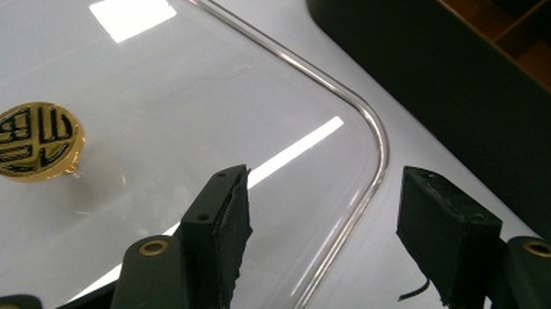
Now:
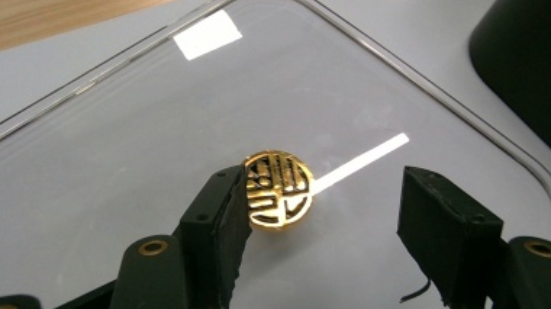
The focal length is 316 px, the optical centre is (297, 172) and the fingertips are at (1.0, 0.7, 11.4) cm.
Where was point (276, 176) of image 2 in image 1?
[35, 127]
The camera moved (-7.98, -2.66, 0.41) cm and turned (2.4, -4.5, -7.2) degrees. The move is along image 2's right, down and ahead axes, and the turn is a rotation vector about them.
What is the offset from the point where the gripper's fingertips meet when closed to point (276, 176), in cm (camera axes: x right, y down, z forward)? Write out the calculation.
In image 1: (35, 127)
Lens distortion: small
Without the rotation = (35, 127) rotated by (-2.4, 4.5, 7.2) degrees = (82, 114)
Parallax in x = 82 - 276 = -194 px
Pixels from centre = 82 - 297 = -215 px
Depth = (focal length * move right - pixels from centre * move ahead) / parallax = (316 * (-7.98) - (-215) * 0.41) / (-194) = (-2521.68 - (-88.15)) / (-194) = -2433.53 / (-194) = 12.5 cm
Right of the camera = (x - centre x) * depth / focal length = (276 - 297) * 12.5 / 316 = -0.8 cm
Down from the camera = (y - centre y) * depth / focal length = (176 - 172) * 12.5 / 316 = 0.2 cm
Offset = (right, down, depth) - fingertips = (-0.8, 0.2, 12.5) - (1.0, 0.7, 11.4) = (-1.8, -0.5, 1.1) cm
Would closing now pinch that exact spot? maybe
